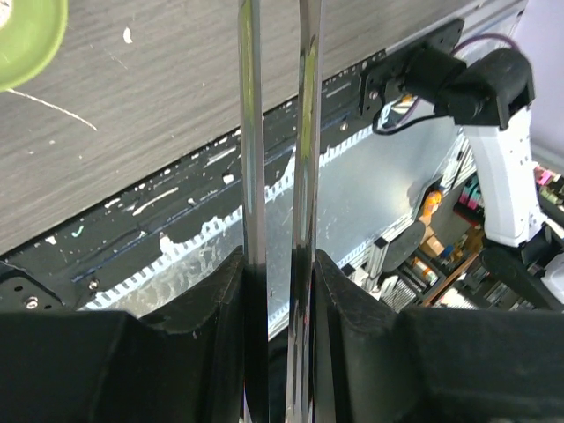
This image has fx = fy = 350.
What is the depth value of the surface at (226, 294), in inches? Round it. 4 inches
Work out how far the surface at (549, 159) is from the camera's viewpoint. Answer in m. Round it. 0.71 meters
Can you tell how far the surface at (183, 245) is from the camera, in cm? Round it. 40 centimeters
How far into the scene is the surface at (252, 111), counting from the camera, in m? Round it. 0.11 meters
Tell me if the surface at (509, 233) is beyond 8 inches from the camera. yes
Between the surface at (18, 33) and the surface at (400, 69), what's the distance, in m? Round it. 0.41 meters
